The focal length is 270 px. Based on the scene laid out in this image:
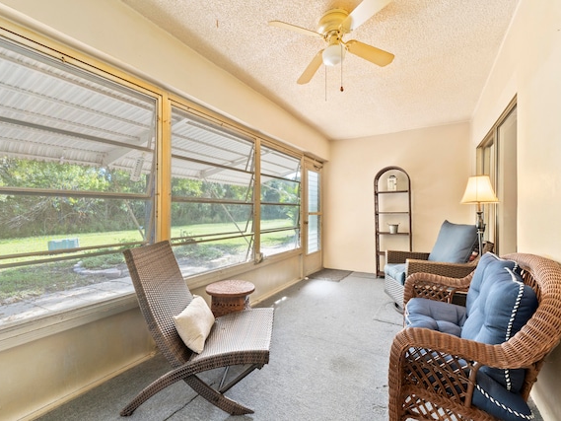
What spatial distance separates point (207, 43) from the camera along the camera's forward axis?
90.0 inches

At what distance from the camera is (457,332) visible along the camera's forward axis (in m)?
1.60

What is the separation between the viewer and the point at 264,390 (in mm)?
1747

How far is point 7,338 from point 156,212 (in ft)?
3.72

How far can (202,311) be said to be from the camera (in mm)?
1807

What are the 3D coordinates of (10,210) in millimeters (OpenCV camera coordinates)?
(-1509, 0, 1453)

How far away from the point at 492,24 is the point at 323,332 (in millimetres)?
2862

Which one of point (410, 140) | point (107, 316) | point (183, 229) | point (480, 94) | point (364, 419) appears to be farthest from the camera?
point (410, 140)

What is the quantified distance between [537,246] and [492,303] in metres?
0.69

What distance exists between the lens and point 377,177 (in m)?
4.75

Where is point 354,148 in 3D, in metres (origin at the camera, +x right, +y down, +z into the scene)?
(1.37, -1.17, 5.18)

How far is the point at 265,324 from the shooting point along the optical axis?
1874mm

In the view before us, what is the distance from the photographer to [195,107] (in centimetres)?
254

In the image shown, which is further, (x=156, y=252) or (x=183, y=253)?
(x=183, y=253)

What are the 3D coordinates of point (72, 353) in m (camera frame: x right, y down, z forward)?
(-1.32, 0.90, 1.66)

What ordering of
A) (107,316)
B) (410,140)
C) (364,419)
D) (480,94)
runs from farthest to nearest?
1. (410,140)
2. (480,94)
3. (107,316)
4. (364,419)

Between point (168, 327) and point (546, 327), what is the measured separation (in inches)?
68.4

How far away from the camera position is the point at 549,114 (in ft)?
4.74

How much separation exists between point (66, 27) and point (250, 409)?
2472mm

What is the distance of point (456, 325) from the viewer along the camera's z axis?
5.67ft

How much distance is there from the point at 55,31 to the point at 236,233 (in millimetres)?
2248

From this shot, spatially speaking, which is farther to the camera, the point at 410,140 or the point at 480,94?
the point at 410,140

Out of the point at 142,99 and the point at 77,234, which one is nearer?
the point at 77,234
